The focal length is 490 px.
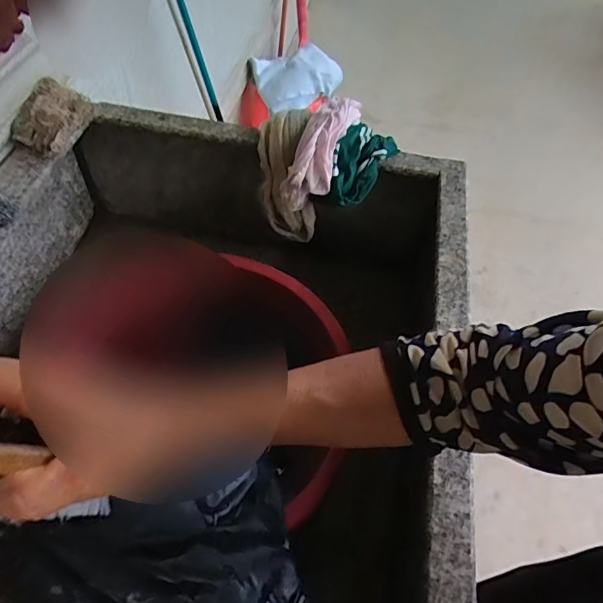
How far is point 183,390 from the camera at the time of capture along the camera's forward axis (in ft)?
2.117

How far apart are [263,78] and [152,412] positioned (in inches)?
51.50

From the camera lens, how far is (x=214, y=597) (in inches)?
13.17

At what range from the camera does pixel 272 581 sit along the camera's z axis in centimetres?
37.5

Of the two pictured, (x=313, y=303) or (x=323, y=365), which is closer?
(x=323, y=365)

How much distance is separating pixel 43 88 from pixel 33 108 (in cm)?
3.9

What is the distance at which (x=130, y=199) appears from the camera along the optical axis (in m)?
0.804

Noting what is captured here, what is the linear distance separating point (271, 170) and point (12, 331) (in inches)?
16.57

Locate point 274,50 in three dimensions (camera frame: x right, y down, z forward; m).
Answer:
(-0.102, -0.966, 1.880)

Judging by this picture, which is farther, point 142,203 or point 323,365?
point 142,203

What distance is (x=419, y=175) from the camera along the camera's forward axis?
662 mm

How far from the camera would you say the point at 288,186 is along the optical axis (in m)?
0.629

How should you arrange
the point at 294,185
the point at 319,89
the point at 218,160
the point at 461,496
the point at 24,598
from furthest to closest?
the point at 319,89 > the point at 218,160 > the point at 294,185 > the point at 461,496 > the point at 24,598

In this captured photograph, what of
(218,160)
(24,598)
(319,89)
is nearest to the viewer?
(24,598)

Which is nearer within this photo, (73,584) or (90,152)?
(73,584)

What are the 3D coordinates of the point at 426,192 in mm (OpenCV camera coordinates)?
(173, -151, 679)

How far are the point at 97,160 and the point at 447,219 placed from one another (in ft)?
1.722

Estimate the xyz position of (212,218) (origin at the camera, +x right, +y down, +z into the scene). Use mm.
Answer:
(-146, -136, 802)

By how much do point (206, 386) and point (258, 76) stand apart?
127.5cm

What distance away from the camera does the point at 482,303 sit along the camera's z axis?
59.61 inches

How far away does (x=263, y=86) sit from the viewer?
1.617 meters

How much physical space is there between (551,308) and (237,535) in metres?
1.548

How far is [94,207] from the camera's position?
828mm
